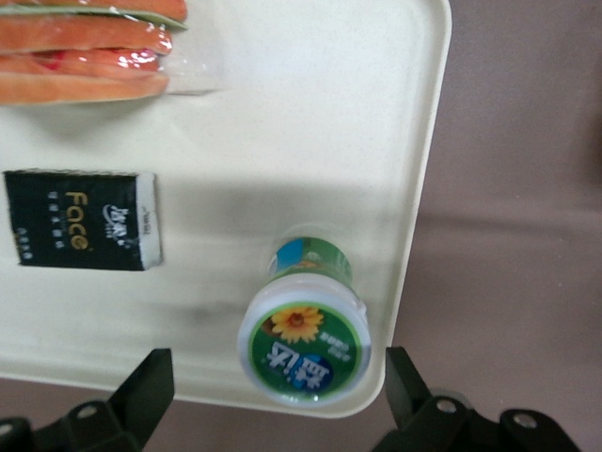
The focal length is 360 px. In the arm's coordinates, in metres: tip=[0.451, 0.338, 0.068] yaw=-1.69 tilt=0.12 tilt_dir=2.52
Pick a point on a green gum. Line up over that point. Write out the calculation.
Green gum: at (303, 342)
Going straight down, the gripper lands at: (282, 351)
Error right in the image ~ 0.010 m
Error up in the image ~ 0.009 m
Image right, in the arm's axes = (cos(yaw), sin(yaw)) = (cos(-1.69), sin(-1.69)) = (-0.119, -0.993)
Image up, in the arm's axes = (-sin(yaw), cos(yaw)) = (0.993, -0.119)
Move = error right * image right + error up * image up = 0.010 * (-0.119, -0.993) + 0.009 * (0.993, -0.119) = (0.008, -0.011) m
Goal = tip + move = (0.451, 0.338) + (0.008, -0.011) = (0.459, 0.327) m
Distance to move = sqrt(0.008**2 + (-0.011)**2) = 0.014 m
Lined up to begin with (within 0.02 m)? 0.014 < 0.02, so yes
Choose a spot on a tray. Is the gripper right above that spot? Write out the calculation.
Tray: at (283, 141)
Going straight down, the gripper lands at: (282, 351)
Error right in the image ~ -0.005 m
Error up in the image ~ 0.087 m
Image right, in the arm's axes = (cos(yaw), sin(yaw)) = (cos(-1.69), sin(-1.69)) = (-0.119, -0.993)
Image up, in the arm's axes = (-sin(yaw), cos(yaw)) = (0.993, -0.119)
Move = error right * image right + error up * image up = -0.005 * (-0.119, -0.993) + 0.087 * (0.993, -0.119) = (0.087, -0.005) m
Goal = tip + move = (0.451, 0.338) + (0.087, -0.005) = (0.538, 0.333) m
Distance to move = sqrt(0.087**2 + (-0.005)**2) = 0.087 m
Lined up (within 0.02 m)? 0.087 >= 0.02, so no
